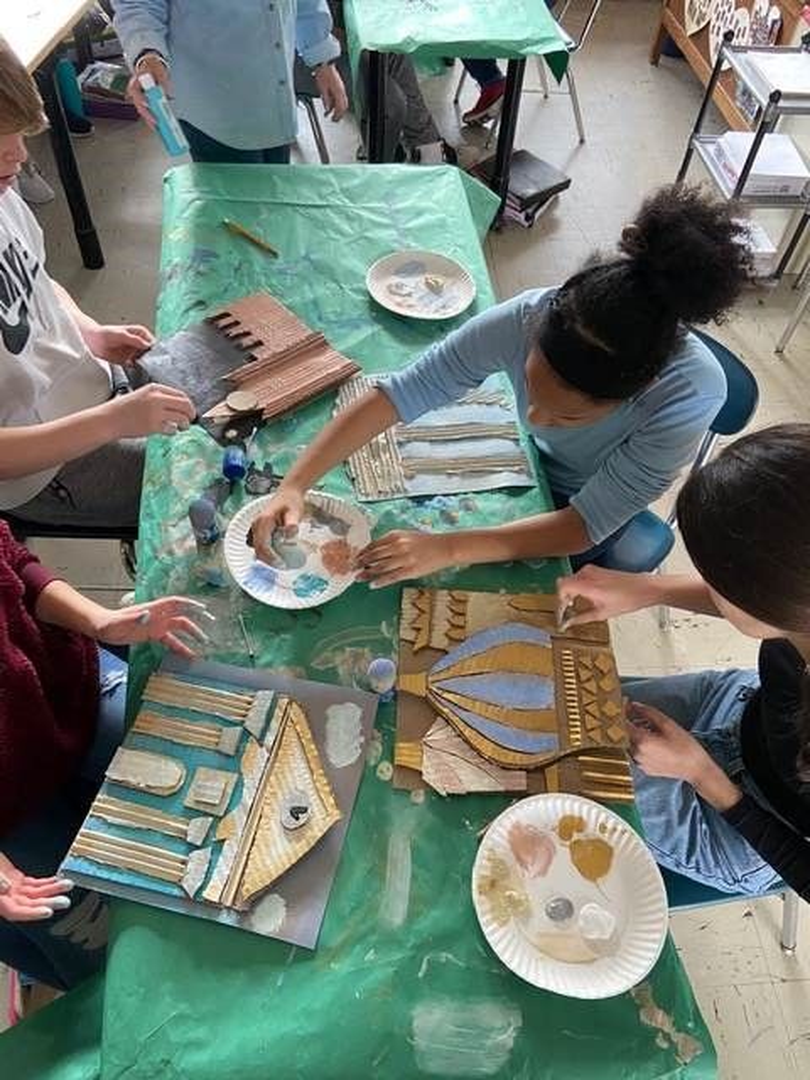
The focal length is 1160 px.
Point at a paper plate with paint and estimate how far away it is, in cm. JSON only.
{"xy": [569, 896], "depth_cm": 120.7}
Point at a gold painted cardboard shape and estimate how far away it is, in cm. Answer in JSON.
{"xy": [507, 696], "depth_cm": 132.6}
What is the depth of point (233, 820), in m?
1.227
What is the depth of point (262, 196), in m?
1.948
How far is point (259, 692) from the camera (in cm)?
131.7
